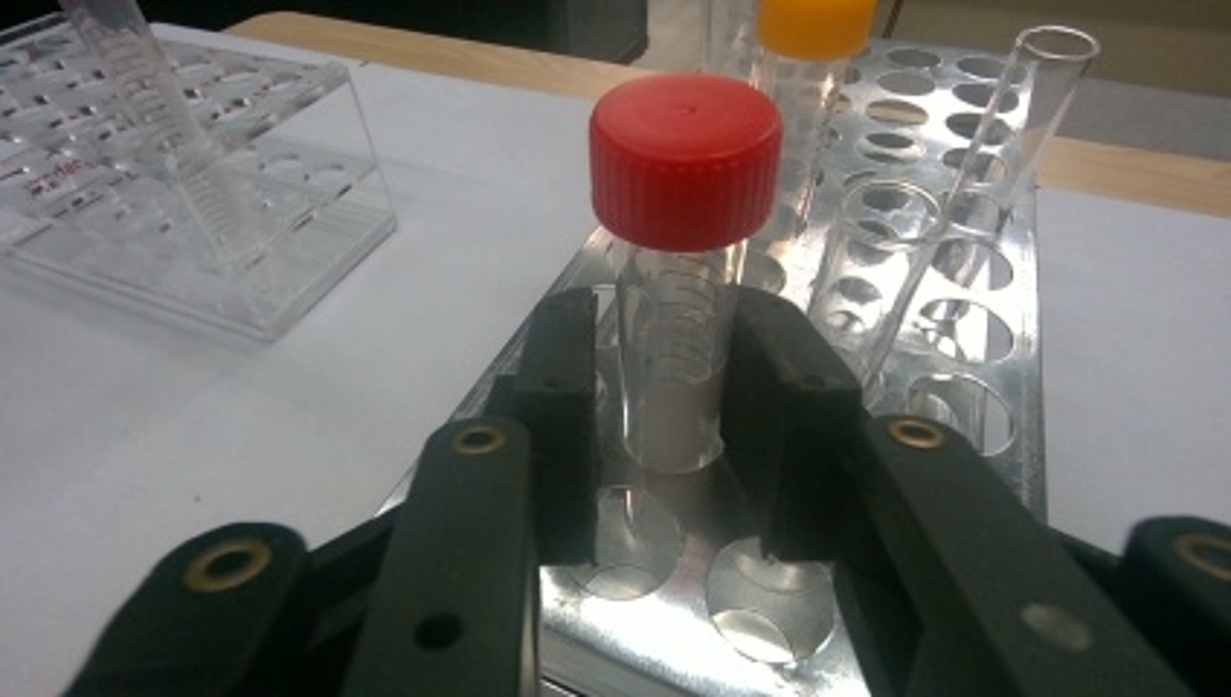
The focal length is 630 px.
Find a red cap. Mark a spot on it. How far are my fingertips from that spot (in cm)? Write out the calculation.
Where the fingertips would meet: pixel (664, 385), depth ≈ 11.2 cm
Red cap: pixel (686, 129), depth ≈ 6.5 cm
Ahead = object depth − fingertip depth = 6.5 − 11.2 = -4.7 cm
Right of the fingertips ≈ -0.1 cm
Down from the fingertips ≈ -2.9 cm
Total distance = √(ahead² + right² + down²) = √((-4.7)² + (-0.1)² + (-2.9)²) = 5.5 cm
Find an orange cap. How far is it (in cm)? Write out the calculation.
Position in the image: (814, 30)
Edge pixels: (759, 30), (869, 30)
Span in the image = 869 − 759 = 110 px
True span ≈ 2.0 cm
Distance from the camera = focal length × true span ÷ span in the image = 630 × 2.0 ÷ 110 = 11.5 cm
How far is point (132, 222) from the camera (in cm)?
22.4
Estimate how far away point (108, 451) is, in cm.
20.3
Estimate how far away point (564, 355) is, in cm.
8.4
